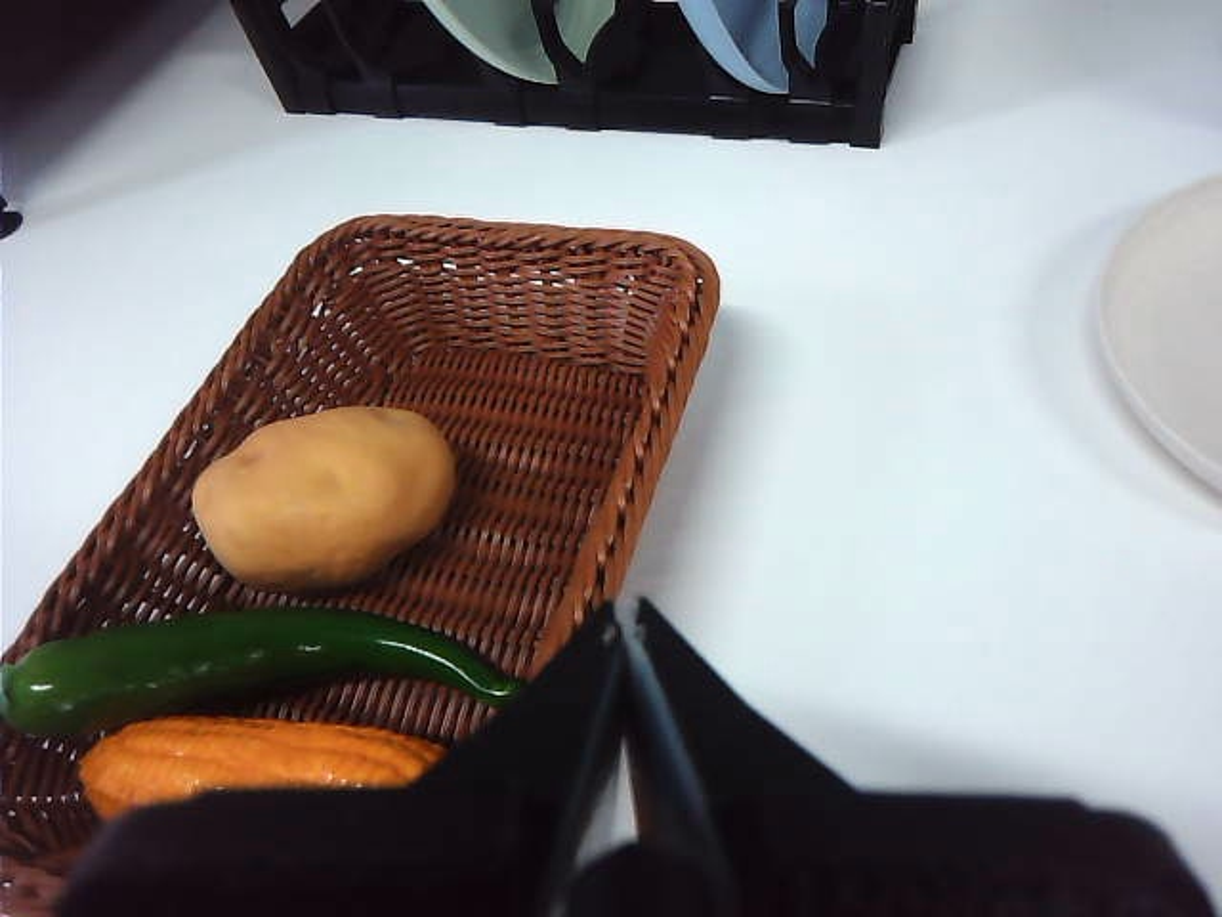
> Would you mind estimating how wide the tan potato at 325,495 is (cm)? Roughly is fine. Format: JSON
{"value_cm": 6}
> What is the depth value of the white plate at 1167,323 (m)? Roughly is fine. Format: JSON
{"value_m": 0.36}
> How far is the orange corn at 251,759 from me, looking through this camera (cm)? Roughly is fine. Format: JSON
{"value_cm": 25}
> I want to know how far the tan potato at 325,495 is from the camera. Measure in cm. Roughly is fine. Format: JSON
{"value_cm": 30}
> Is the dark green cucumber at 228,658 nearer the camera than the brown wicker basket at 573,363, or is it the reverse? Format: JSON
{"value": "dark green cucumber"}
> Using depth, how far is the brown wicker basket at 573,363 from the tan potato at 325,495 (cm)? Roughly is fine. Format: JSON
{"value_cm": 14}
